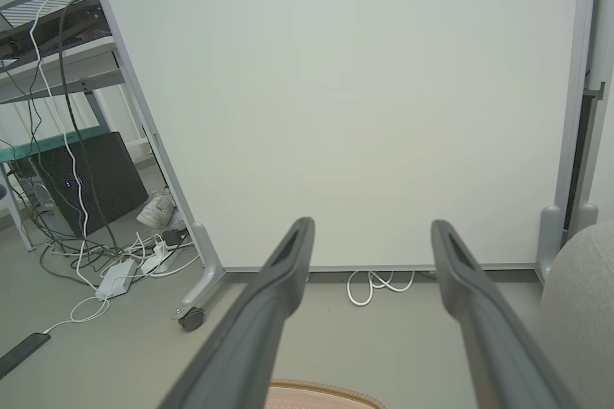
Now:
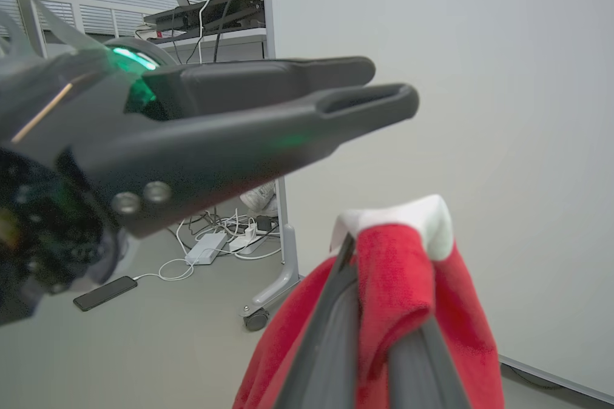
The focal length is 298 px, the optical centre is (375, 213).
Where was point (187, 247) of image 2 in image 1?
[94, 285]
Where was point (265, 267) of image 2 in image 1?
[186, 277]
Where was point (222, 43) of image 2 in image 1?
[67, 61]
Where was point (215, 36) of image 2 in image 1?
[57, 55]
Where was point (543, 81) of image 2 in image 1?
[367, 36]
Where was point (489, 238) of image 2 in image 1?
[370, 174]
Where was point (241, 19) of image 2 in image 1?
[82, 32]
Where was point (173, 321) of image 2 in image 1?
[104, 352]
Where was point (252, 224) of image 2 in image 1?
[159, 242]
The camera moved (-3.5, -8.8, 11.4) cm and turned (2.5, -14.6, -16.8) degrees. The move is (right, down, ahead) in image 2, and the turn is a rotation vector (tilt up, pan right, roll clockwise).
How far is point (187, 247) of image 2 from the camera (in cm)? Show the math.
Match in image 1: (94, 285)
Lens distortion: too large to triangulate
Depth by eye: about 120.1 cm
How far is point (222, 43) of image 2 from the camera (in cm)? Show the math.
Match in image 1: (67, 61)
Lens distortion: too large to triangulate
Depth by eye: about 93.0 cm
